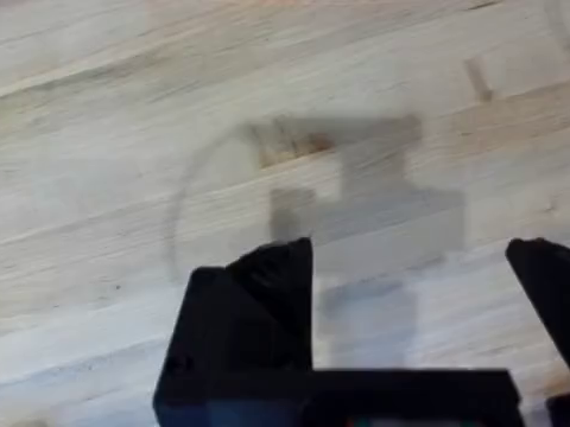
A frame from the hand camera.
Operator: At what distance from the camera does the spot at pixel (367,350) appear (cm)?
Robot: 44.6 cm
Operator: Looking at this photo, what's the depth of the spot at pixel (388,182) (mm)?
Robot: 428 mm
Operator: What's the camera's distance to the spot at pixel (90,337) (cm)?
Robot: 46.2 cm
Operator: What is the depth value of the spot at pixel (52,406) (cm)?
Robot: 47.1 cm
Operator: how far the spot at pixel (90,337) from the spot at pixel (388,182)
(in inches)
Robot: 13.6 in
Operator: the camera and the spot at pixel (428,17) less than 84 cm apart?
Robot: yes
